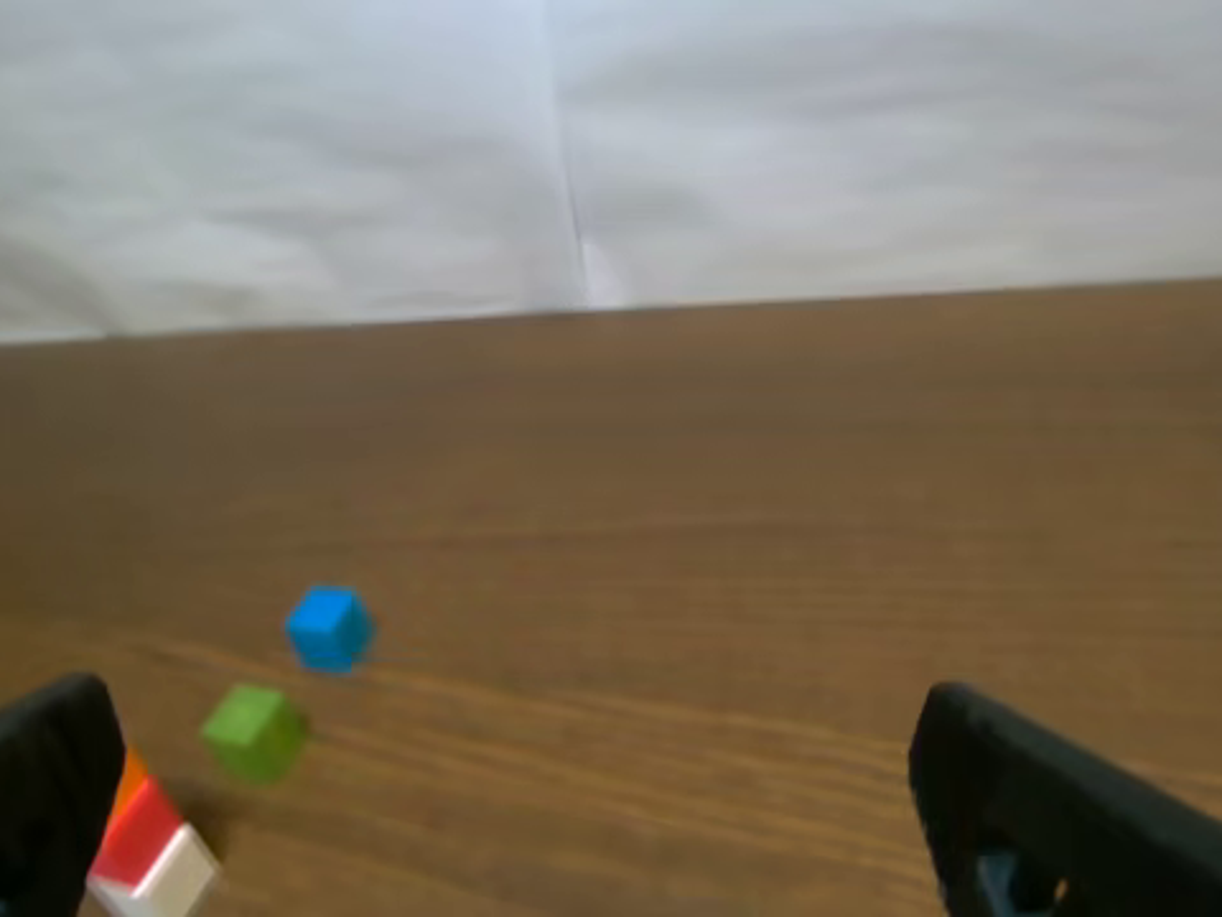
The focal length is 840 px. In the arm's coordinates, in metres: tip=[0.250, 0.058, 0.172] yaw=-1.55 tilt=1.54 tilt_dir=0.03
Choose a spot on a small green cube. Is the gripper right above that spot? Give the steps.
Small green cube: pixel (255, 724)
Where the gripper would land: below the picture
Offset right in the picture: about -0.141 m
Offset up in the picture: about 0.163 m
Picture right, in the arm's axes = (cos(yaw), sin(yaw)) = (cos(-1.55), sin(-1.55)) = (0.021, -1.000)
Picture up, in the arm's axes = (-sin(yaw), cos(yaw)) = (1.000, 0.021)
Move = offset right * picture right + offset up * picture up = -0.141 * (0.021, -1.000) + 0.163 * (1.000, 0.021) = (0.160, 0.144) m
Target = tip + move = (0.250, 0.058) + (0.160, 0.144) = (0.410, 0.202) m
Distance to move = sqrt(0.160^2 + 0.144^2) = 0.215 m
Lined up (within 0.02 m)? 0.215 >= 0.02, so no
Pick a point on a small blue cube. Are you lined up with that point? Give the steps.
Small blue cube: pixel (329, 625)
Where the gripper would land: below the picture
Offset right in the picture: about -0.121 m
Offset up in the picture: about 0.217 m
Picture right, in the arm's axes = (cos(yaw), sin(yaw)) = (cos(-1.55), sin(-1.55)) = (0.021, -1.000)
Picture up, in the arm's axes = (-sin(yaw), cos(yaw)) = (1.000, 0.021)
Move = offset right * picture right + offset up * picture up = -0.121 * (0.021, -1.000) + 0.217 * (1.000, 0.021) = (0.214, 0.126) m
Target = tip + move = (0.250, 0.058) + (0.214, 0.126) = (0.464, 0.184) m
Distance to move = sqrt(0.214^2 + 0.126^2) = 0.248 m
Lined up (within 0.02 m)? 0.248 >= 0.02, so no
